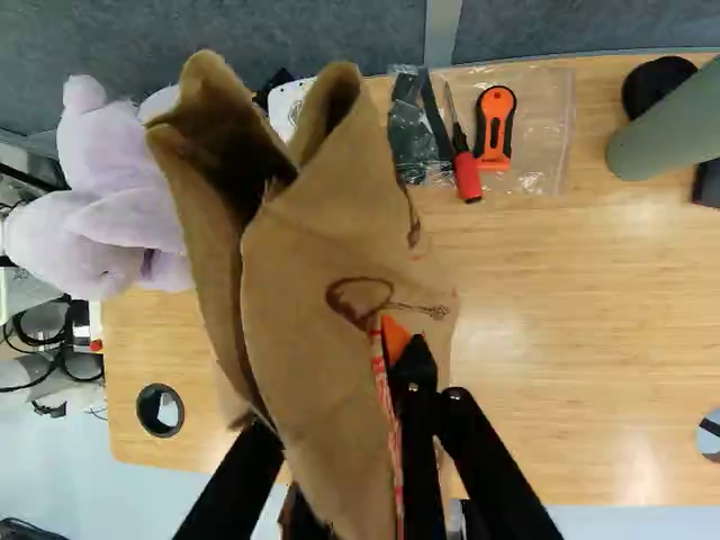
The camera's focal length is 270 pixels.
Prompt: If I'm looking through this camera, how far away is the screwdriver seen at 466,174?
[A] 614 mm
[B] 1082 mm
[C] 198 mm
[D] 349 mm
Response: [D]

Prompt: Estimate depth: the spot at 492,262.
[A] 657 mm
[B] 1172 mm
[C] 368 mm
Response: [C]

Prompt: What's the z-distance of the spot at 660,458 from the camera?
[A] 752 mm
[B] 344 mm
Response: [B]

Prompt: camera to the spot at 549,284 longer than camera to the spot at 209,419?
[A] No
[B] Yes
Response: [A]

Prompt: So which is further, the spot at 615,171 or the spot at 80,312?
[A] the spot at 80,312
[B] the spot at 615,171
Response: [A]

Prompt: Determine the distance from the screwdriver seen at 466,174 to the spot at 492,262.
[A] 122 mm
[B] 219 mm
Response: [A]

